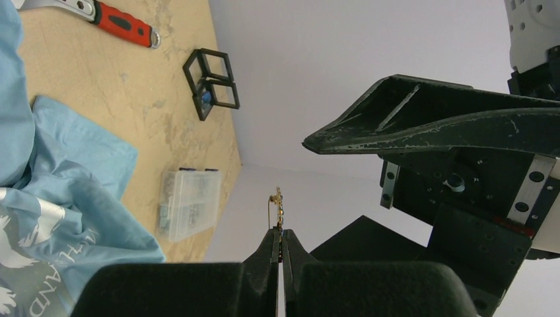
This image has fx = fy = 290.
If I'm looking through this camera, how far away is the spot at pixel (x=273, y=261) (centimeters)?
Around 9.8 cm.
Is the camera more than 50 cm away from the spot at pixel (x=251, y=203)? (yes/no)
Yes
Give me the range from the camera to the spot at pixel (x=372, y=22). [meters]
It's about 0.642 m away.
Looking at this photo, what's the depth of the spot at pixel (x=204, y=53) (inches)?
24.4 in, roughly.
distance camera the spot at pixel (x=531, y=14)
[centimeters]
Maybe 22.5 cm.
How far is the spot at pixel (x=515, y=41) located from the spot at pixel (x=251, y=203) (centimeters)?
Approximately 76.7 cm.
